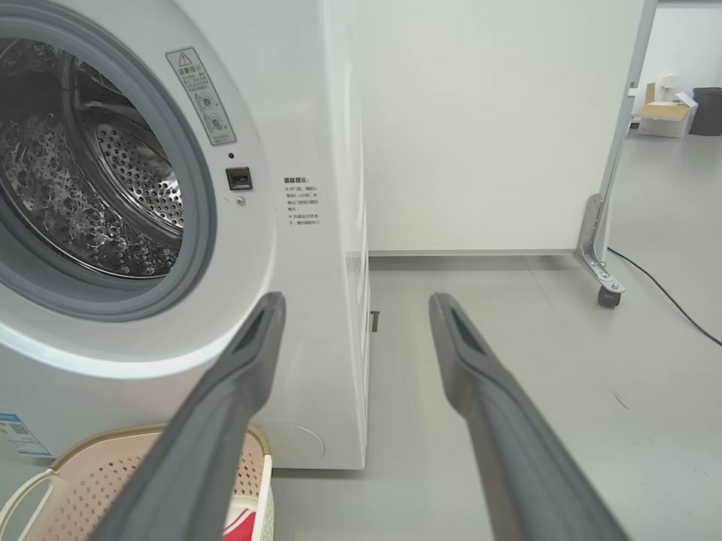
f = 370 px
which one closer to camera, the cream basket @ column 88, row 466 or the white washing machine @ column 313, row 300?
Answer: Between the white washing machine @ column 313, row 300 and the cream basket @ column 88, row 466, the nearer to the camera turns out to be the white washing machine.
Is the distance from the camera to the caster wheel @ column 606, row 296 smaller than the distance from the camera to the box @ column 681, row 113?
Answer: Yes
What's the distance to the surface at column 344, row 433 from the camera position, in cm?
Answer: The camera is separated from the surface at column 344, row 433 by 46.2 cm.
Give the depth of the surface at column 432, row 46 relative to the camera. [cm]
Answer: Relative to the camera, the surface at column 432, row 46 sits at a depth of 72.6 cm.
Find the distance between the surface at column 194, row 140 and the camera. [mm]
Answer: From the lens, the surface at column 194, row 140 is about 301 mm away.
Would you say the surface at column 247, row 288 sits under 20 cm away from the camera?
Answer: No
